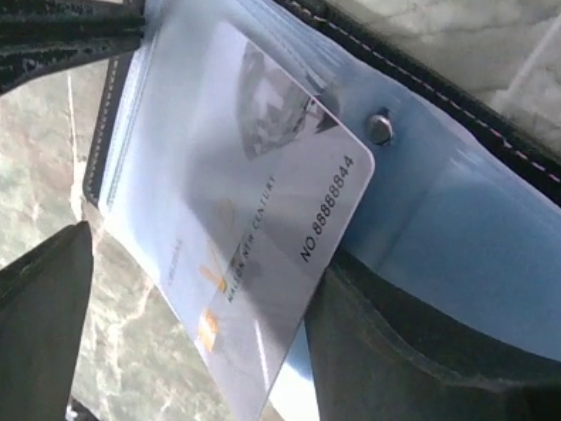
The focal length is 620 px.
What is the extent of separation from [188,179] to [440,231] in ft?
0.206

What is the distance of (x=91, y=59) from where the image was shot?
0.443 feet

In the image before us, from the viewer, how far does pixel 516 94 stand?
0.372 ft

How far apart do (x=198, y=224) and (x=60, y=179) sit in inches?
3.71

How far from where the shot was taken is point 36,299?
103 mm

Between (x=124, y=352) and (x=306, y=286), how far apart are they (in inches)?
5.42

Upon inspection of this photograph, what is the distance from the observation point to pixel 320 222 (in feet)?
0.401

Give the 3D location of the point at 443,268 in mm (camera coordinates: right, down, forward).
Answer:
(32, 11, 127)

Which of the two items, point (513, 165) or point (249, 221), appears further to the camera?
point (249, 221)

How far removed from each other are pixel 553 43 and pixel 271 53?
54 millimetres

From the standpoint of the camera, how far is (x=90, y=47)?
0.434 ft

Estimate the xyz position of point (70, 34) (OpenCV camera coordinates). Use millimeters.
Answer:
(-46, -38, 127)

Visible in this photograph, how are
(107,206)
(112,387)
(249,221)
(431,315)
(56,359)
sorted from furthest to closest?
(112,387), (107,206), (249,221), (56,359), (431,315)

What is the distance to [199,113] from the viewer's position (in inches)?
5.68

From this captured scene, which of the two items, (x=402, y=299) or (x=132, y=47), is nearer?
(x=402, y=299)

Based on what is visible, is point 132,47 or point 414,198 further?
point 132,47

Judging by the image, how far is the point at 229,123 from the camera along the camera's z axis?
0.452ft

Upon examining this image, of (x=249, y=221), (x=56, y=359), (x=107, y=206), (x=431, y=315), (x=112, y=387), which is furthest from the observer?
(x=112, y=387)

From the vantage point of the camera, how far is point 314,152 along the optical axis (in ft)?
0.392

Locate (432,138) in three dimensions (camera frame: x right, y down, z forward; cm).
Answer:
(2.8, -1.4, 11.9)

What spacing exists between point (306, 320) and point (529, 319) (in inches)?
1.79

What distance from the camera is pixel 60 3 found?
0.124m

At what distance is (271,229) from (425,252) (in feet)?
0.103
